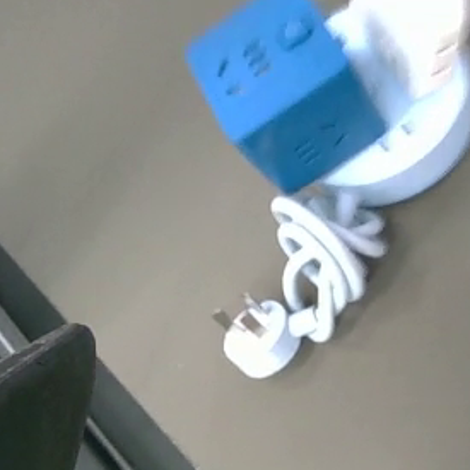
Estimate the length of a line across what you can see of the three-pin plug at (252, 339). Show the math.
Real span ≈ 3.6 cm
Endpoints: (225, 355), (287, 321)
Span in pixels = √((287 - 225)² + (355 - 321)²) = 71 px
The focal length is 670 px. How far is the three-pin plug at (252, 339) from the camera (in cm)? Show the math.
Distance = focal length × real span / span in pixels = 670 × 3.6 / 71 = 34.0 cm
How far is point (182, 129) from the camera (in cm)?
40.7
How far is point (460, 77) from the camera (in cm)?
30.3
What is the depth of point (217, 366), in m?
0.36
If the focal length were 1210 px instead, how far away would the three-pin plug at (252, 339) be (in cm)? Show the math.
Distance = focal length × real span / span in pixels = 1210 × 3.6 / 71 = 61.4 cm
